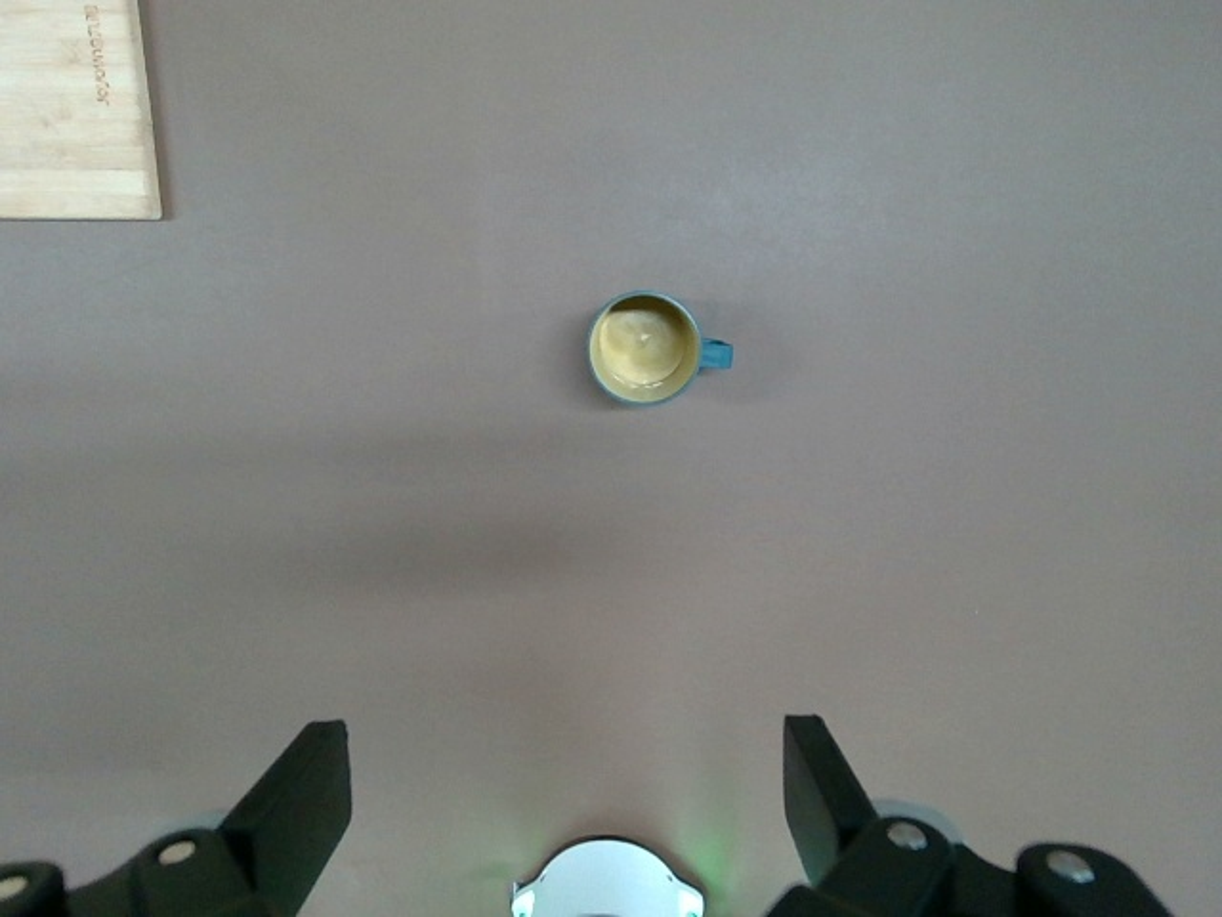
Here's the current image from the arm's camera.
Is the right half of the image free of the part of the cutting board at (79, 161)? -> Yes
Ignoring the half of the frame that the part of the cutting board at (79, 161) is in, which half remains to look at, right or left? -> Right
